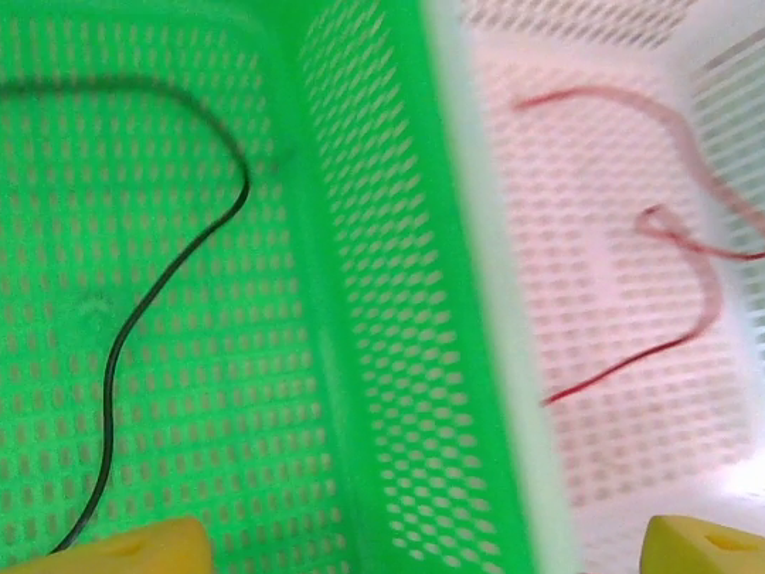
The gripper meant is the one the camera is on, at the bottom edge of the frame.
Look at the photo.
Give the along-axis distance from the fingertip plane to the white basket at 737,428. A rough figure will do.
Approximately 0.21 m.

left or right of the gripper, the green basket at 316,404?
Left for the green basket at 316,404.

Which way is the white basket at 737,428, left or right of the gripper jaws?
Right, as far as I can tell.

